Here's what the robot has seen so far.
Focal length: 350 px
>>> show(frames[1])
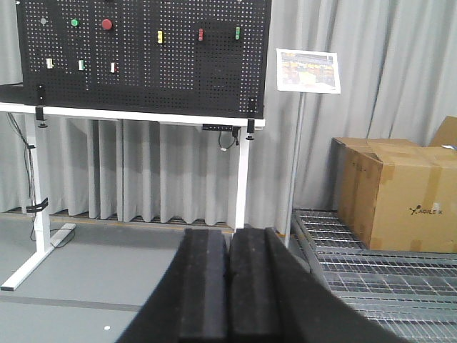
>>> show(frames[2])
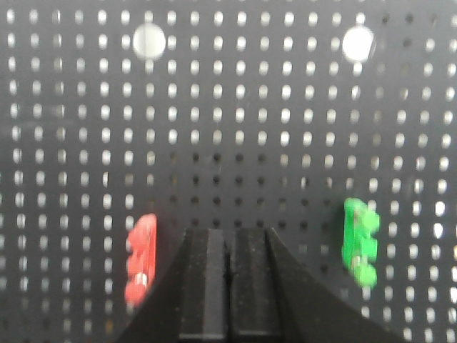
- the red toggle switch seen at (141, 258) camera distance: 0.24 meters.
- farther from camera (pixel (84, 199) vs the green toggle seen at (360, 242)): Pixel (84, 199).
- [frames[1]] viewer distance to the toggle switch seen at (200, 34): 1.40 meters.
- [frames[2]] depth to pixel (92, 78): 0.25 meters.
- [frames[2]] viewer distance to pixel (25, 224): 0.27 meters.
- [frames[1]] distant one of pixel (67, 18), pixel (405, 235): Pixel (405, 235).
